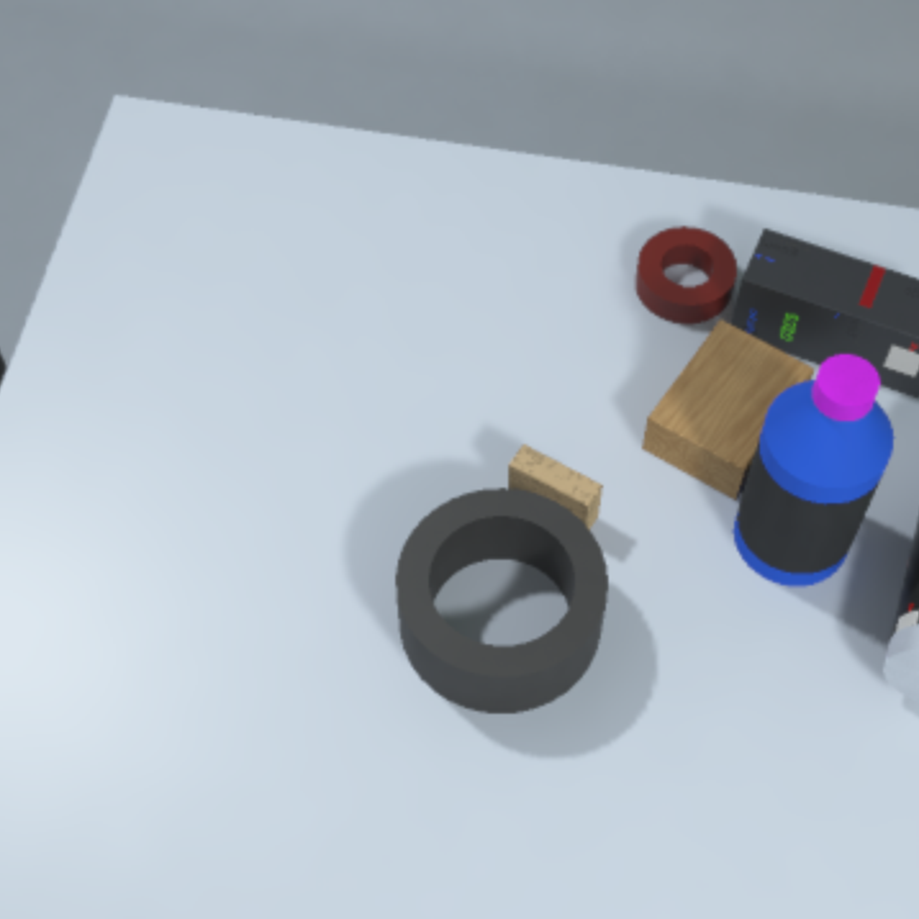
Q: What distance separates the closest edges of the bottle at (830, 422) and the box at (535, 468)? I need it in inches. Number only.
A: 3.0
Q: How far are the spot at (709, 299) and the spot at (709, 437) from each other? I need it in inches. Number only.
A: 4.3
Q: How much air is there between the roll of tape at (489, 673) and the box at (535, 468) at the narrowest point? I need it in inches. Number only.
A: 0.5
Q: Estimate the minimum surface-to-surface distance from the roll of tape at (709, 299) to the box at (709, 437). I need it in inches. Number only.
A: 0.9
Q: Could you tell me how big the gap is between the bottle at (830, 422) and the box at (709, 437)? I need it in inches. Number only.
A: 0.2
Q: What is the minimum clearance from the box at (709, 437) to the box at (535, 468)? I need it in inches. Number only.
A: 2.1
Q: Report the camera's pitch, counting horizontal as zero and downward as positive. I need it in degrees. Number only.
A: 58
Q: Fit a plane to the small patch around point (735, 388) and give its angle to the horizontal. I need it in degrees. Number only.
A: 0
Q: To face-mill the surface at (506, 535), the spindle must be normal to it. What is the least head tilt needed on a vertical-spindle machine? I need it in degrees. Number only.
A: 90
